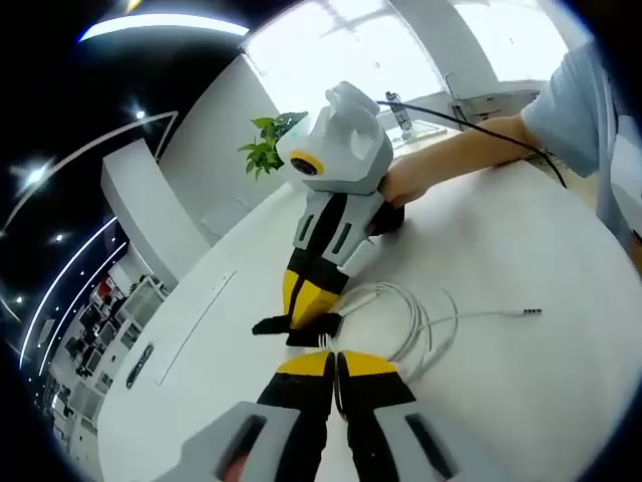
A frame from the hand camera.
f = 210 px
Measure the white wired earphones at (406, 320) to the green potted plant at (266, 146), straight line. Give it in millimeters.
Approximately 825 mm.

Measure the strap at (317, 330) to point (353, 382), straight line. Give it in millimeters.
Approximately 97 mm.

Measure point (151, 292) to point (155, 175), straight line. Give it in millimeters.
Approximately 1529 mm.

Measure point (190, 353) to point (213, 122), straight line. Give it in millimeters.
Approximately 2821 mm.

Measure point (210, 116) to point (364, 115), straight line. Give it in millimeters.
Approximately 2911 mm.

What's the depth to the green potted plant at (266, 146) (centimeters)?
Approximately 74.0 cm.

